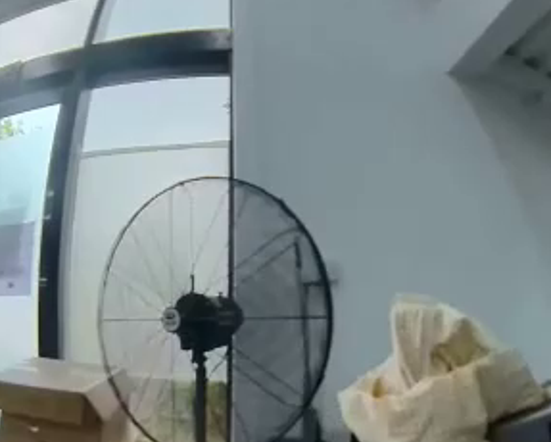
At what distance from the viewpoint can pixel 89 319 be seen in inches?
46.60

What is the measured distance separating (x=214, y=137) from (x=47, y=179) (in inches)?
37.33

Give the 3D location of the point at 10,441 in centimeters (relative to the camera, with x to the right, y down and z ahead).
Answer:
(-95.6, 74.5, 56.0)

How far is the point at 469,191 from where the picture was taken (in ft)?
4.455

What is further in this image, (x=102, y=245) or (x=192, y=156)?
(x=192, y=156)

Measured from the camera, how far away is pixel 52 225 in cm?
125.7

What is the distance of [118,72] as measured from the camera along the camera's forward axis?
1.611 metres

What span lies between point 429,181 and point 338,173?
0.435 m

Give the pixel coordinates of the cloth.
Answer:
(438, 392)

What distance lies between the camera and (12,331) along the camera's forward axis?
1.087 m

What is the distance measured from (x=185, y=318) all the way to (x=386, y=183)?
3.291 ft

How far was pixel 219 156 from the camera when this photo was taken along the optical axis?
1.540m

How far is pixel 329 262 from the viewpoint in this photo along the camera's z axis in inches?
44.86

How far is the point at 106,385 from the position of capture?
31.51 inches

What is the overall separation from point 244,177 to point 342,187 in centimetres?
39.7

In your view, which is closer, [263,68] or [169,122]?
[263,68]

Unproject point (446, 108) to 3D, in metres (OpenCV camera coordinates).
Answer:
(0.876, -0.608, 1.476)

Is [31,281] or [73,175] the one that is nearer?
[31,281]
